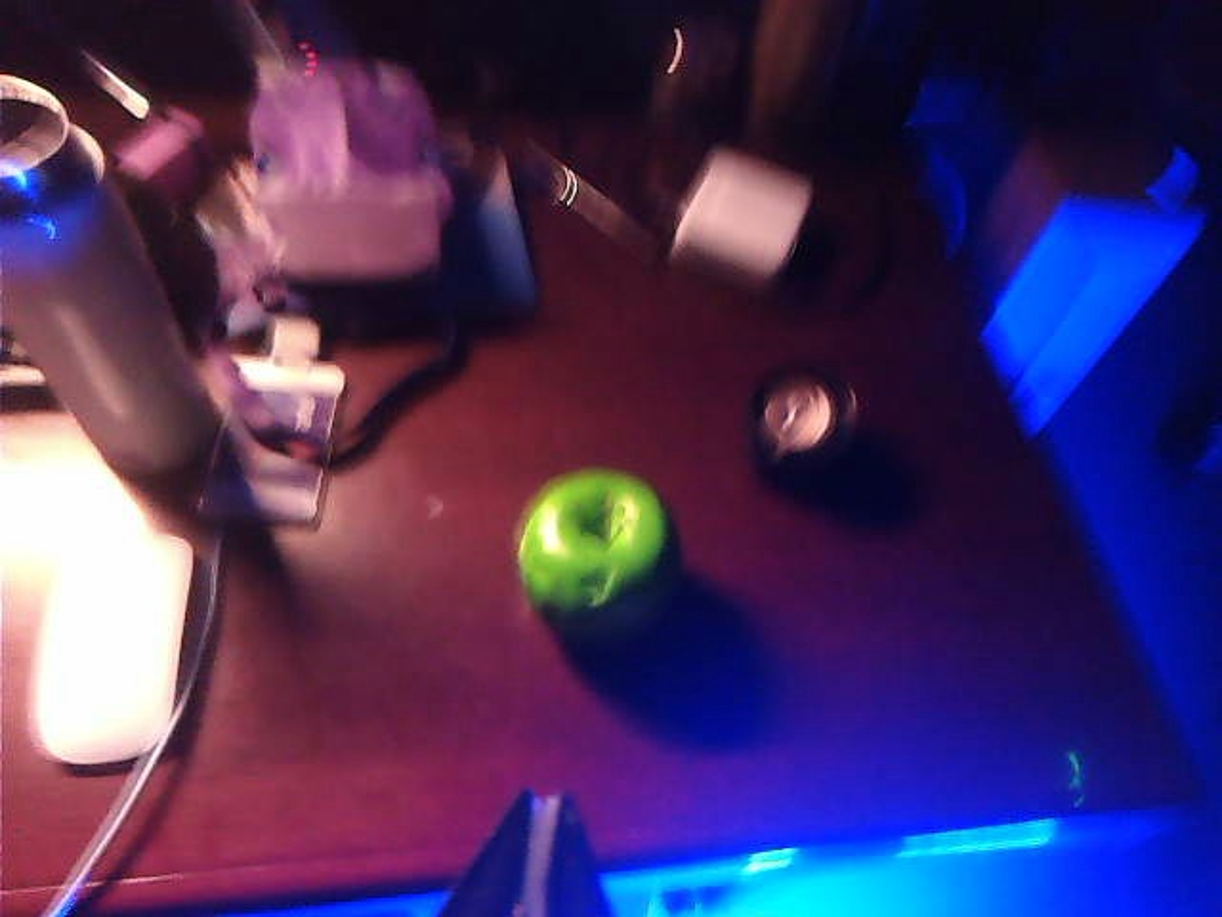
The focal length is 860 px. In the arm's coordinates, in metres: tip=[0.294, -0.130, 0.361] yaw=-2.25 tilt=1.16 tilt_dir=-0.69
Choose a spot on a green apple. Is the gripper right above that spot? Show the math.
Green apple: pixel (596, 541)
Spot straight below the gripper: below the picture
Offset right in the picture ~ 0.003 m
Offset up in the picture ~ 0.189 m
Picture right, in the arm's axes = (cos(yaw), sin(yaw)) = (cos(-2.25), sin(-2.25)) = (-0.628, -0.778)
Picture up, in the arm's axes = (-sin(yaw), cos(yaw)) = (0.778, -0.628)
Move = offset right * picture right + offset up * picture up = 0.003 * (-0.628, -0.778) + 0.189 * (0.778, -0.628) = (0.145, -0.121) m
Target = tip + move = (0.294, -0.130) + (0.145, -0.121) = (0.439, -0.251) m
Length of the move = sqrt(0.145**2 + (-0.121)**2) = 0.189 m
Lined up (within 0.02 m)? 0.189 >= 0.02, so no
